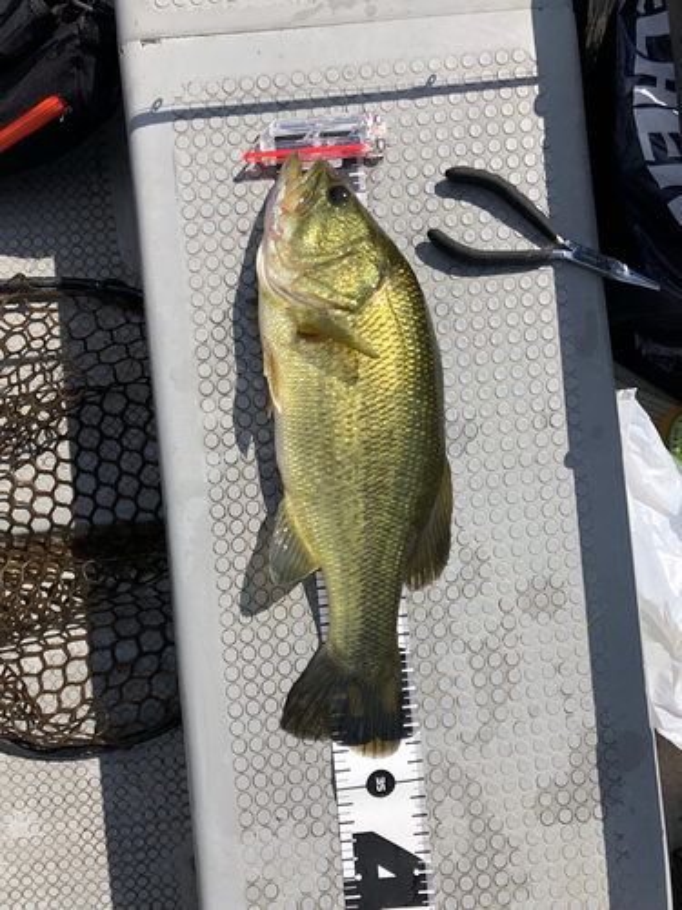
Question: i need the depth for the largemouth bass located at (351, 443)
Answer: Estimated at 44.3cm.

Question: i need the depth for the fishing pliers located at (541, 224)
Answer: Estimated at 48.7cm.

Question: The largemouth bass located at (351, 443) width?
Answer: 8.9cm or so.

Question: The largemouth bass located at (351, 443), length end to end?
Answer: I make the largemouth bass located at (351, 443) about 32.0cm.

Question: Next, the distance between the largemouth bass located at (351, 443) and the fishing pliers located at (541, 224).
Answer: Estimated: 17.7cm.

